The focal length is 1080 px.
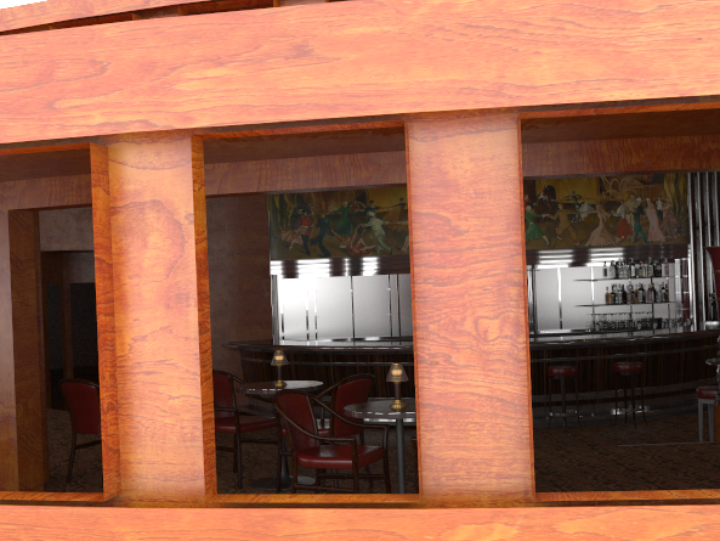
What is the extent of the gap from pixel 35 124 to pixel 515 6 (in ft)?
6.31

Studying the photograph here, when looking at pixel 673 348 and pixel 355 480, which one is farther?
pixel 673 348

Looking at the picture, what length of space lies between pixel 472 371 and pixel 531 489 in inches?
19.8

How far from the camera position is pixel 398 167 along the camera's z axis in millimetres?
6703

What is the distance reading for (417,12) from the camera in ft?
13.1

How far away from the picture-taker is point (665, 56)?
155 inches

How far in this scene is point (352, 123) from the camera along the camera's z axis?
14.0 feet

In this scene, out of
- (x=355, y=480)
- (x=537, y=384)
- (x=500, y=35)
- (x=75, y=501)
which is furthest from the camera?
(x=537, y=384)

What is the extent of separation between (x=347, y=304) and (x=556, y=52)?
12440mm

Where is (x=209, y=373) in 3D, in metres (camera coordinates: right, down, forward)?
(-0.61, 0.41, 4.30)

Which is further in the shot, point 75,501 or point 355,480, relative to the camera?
point 355,480

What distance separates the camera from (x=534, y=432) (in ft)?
41.9

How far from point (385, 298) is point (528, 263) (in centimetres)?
220

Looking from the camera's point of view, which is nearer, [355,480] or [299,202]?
[355,480]

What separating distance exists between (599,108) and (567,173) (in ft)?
8.62

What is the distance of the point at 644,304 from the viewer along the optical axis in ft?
54.1

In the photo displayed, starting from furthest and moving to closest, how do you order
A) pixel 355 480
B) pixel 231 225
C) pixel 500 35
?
pixel 231 225, pixel 355 480, pixel 500 35

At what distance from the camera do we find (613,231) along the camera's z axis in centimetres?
1628

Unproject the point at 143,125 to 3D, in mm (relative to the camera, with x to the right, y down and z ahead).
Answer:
(-841, -562, 4160)

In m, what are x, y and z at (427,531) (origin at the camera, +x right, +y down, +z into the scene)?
(0.25, 0.97, 3.99)

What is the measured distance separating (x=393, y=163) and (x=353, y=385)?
1.61 m

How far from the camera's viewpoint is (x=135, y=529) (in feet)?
13.7

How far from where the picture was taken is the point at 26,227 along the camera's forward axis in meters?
7.62
